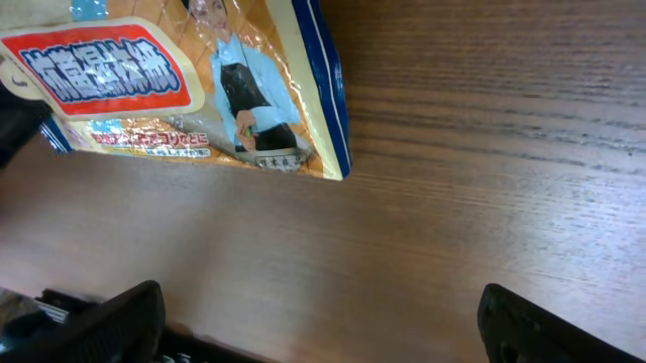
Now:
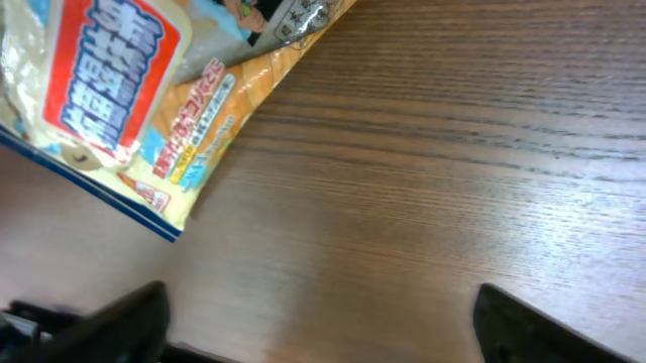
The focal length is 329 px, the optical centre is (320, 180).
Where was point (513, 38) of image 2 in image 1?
[592, 23]
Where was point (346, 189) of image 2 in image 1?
[389, 185]
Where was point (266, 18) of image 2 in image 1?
moved
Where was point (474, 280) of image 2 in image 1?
[522, 282]
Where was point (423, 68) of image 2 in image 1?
[484, 57]
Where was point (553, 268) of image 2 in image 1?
[613, 273]
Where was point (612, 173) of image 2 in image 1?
out of view
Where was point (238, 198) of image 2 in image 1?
[273, 193]
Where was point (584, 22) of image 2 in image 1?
out of view
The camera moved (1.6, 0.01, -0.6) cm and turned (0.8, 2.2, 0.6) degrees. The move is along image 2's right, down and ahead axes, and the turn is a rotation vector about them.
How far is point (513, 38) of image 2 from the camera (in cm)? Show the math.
In image 1: (592, 23)
Lens distortion: small
With the camera's turn undone = (592, 23) rotated by (-0.8, -2.2, -0.6) degrees = (568, 31)
Disparity in x = 568 - 513 = 55 px
Pixels from centre = 568 - 320 = 248 px
Depth = (focal length * move right - pixels from centre * move ahead) / disparity = (329 * 1.6 - 248 * (-0.6)) / 55 = (526.4 - (-148.8)) / 55 = 675.2 / 55 = 12.3 cm
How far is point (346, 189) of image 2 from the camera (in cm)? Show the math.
In image 1: (389, 185)
Lens distortion: small
With the camera's turn undone = (389, 185) rotated by (-0.8, -2.2, -0.6) degrees = (376, 189)
Disparity in x = 376 - 346 = 30 px
Pixels from centre = 376 - 320 = 56 px
Depth = (focal length * move right - pixels from centre * move ahead) / disparity = (329 * 1.6 - 56 * (-0.6)) / 30 = (526.4 - (-33.6)) / 30 = 560 / 30 = 18.7 cm
